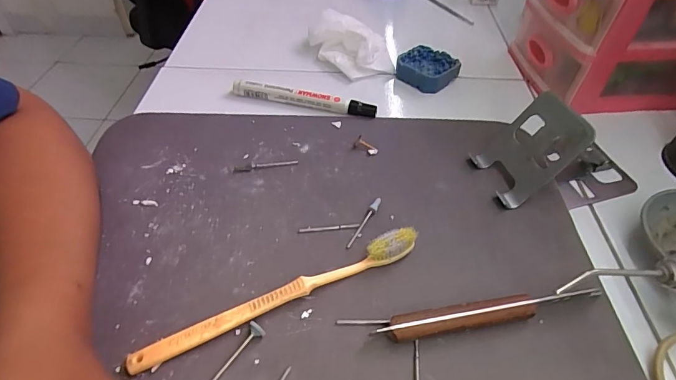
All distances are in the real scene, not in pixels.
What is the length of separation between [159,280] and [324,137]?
0.583ft

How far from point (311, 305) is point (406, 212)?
0.103 metres

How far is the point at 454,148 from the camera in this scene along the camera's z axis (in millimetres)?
357

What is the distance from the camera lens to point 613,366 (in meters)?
0.239

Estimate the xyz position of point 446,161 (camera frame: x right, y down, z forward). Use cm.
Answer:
(9.2, -2.5, 34.7)

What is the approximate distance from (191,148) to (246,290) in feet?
0.484

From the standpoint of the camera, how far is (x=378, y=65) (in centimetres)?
43.8

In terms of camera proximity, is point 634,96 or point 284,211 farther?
point 634,96

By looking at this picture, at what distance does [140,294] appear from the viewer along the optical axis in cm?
26.2

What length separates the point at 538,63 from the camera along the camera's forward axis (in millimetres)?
410

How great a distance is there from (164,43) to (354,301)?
1.310m

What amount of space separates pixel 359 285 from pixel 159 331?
0.125 m

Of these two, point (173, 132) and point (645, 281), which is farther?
point (173, 132)

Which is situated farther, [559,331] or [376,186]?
[376,186]

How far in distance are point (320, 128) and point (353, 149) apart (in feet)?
0.134

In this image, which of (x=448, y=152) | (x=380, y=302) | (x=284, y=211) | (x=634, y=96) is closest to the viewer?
(x=380, y=302)

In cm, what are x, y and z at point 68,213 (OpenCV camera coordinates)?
(-14.7, 1.3, 22.2)

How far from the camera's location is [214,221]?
300 mm

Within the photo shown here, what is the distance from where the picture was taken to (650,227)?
0.294m

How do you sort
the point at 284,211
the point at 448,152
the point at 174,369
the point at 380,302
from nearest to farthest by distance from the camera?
the point at 174,369, the point at 380,302, the point at 284,211, the point at 448,152

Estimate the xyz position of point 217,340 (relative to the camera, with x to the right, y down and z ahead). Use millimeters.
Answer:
(-71, 89, 243)

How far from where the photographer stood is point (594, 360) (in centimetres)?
24.1

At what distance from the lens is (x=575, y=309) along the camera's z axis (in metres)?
0.261
